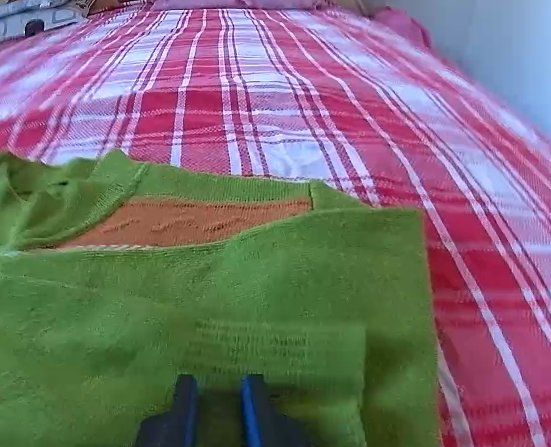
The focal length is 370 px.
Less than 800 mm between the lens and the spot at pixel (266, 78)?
yes
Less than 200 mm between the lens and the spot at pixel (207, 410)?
yes
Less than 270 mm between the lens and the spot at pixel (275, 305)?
yes
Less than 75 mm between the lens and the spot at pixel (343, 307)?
no
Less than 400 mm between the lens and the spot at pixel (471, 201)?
yes
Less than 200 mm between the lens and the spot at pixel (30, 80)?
no
